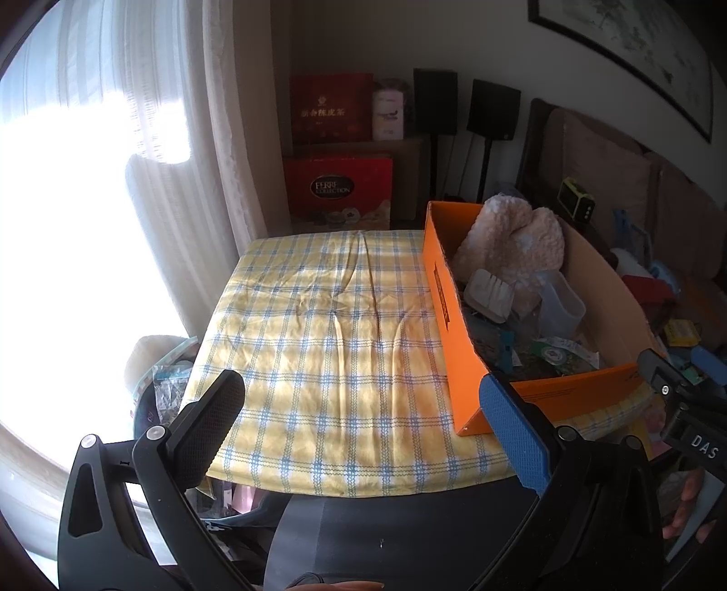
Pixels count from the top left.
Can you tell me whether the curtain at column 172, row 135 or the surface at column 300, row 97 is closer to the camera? The curtain at column 172, row 135
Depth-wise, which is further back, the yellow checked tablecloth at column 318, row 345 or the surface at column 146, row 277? The surface at column 146, row 277
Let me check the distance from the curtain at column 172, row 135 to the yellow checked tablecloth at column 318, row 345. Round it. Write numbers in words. Forty-one centimetres
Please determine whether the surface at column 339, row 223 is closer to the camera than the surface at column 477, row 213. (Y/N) N
